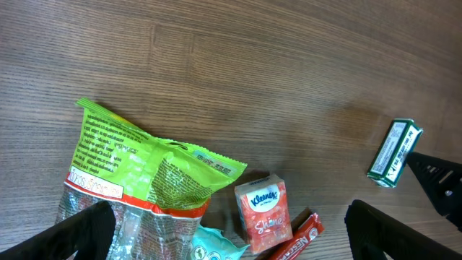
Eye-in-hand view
length of the red packet at pixel (260, 194) (millimetres):
75
the teal packet at pixel (212, 248) to the green packet at pixel (159, 174) dist (millimetres):
101
deeper object, the green packet at pixel (159, 174) vs the teal packet at pixel (212, 248):
teal packet
the red packet at pixel (260, 194) est. width (millimetres):
51
